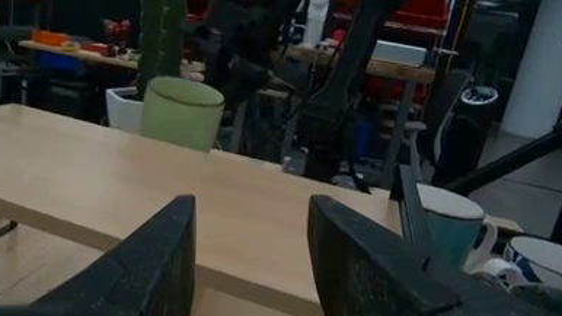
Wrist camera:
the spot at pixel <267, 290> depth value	24.4 cm
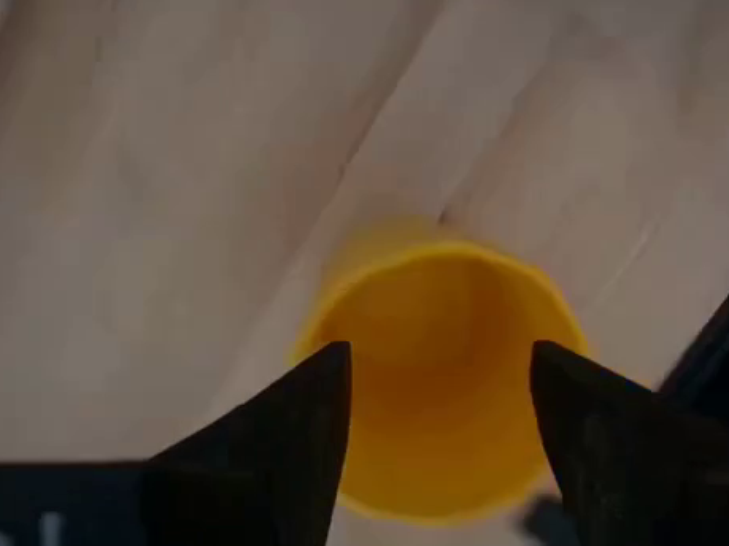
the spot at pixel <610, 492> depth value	7.1 cm
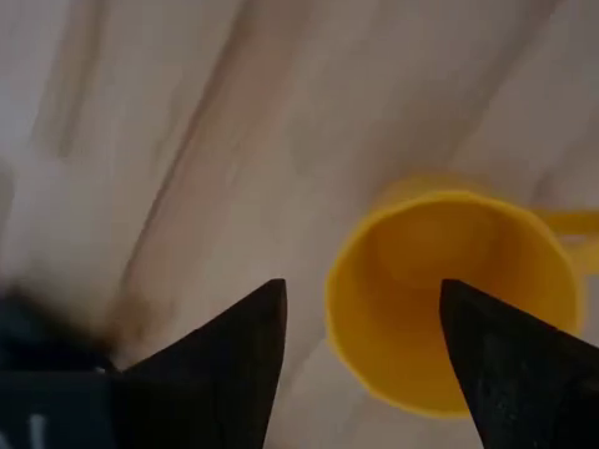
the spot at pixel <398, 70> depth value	20.7 cm
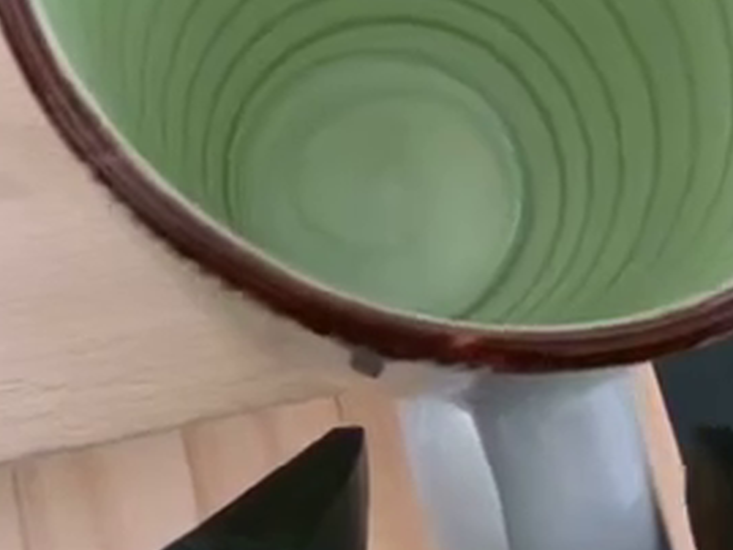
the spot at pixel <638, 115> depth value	11.6 cm
